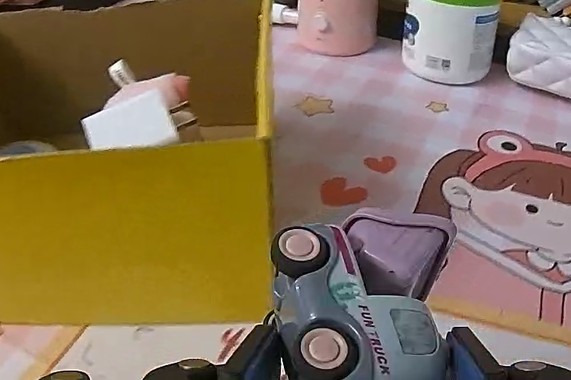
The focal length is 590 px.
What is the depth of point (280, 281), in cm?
13.1
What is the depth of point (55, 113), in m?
0.435
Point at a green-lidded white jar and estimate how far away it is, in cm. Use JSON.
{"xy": [455, 5], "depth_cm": 50.4}
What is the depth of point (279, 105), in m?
0.507
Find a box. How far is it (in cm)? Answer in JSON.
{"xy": [129, 234], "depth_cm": 26.4}
